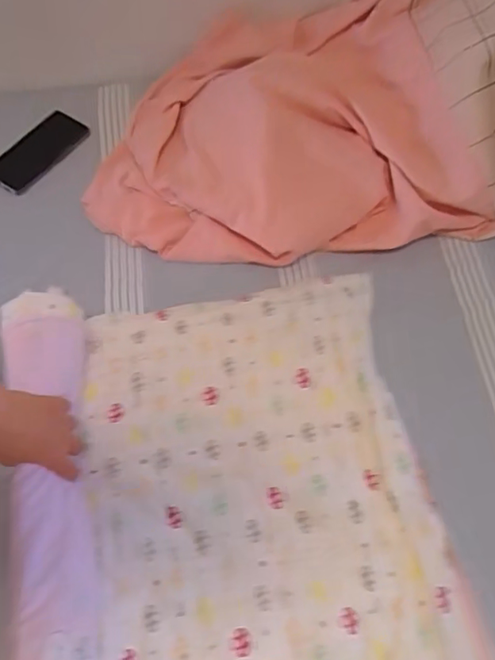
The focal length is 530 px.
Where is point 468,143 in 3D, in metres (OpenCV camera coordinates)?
(0.296, -0.248, 0.730)

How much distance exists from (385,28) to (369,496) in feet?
2.30

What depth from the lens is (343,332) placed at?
0.68 meters

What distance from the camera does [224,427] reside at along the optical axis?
63.6 centimetres

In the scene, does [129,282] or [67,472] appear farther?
[129,282]

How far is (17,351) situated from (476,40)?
2.317ft

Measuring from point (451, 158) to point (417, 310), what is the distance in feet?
0.70

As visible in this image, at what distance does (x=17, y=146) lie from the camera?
33.44 inches

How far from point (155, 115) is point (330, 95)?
0.27 meters

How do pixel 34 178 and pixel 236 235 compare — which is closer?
pixel 236 235

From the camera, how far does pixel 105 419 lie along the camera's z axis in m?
0.64

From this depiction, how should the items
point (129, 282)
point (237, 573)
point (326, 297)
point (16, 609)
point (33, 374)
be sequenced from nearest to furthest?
point (16, 609)
point (237, 573)
point (33, 374)
point (326, 297)
point (129, 282)

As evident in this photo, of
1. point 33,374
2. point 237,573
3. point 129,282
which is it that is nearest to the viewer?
point 237,573

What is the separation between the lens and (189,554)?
0.57 metres

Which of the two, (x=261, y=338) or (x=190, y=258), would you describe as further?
(x=190, y=258)

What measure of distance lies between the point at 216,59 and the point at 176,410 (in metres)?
0.56

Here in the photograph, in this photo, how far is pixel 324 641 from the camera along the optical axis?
52.1cm

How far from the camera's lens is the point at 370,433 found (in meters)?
0.62

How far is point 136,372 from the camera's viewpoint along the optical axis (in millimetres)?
667

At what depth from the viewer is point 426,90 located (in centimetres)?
76.8

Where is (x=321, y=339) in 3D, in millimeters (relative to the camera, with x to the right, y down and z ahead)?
(95, 14, 682)

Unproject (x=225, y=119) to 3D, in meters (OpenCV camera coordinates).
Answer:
(-0.031, -0.298, 0.781)

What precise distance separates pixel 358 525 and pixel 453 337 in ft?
0.90
